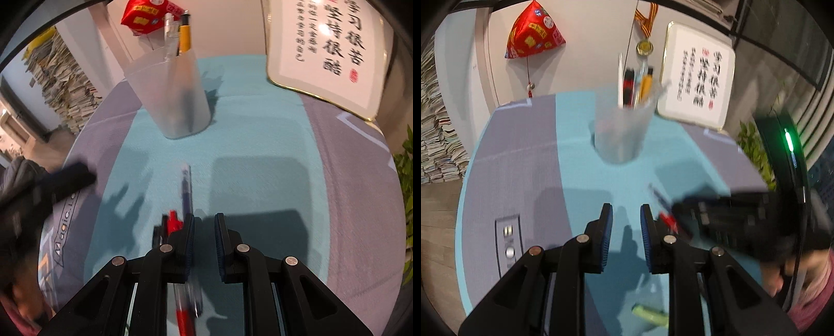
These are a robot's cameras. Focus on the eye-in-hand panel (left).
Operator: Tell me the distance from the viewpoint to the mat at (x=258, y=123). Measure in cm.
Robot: ~17.0 centimeters
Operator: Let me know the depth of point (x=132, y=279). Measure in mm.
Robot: ~61 millimeters
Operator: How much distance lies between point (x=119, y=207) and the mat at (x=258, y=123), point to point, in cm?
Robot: ~18.6 centimeters
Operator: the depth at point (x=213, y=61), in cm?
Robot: ~27.4 centimeters
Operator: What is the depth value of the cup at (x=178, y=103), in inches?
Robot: ~5.5 inches
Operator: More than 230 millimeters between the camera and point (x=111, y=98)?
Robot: Yes
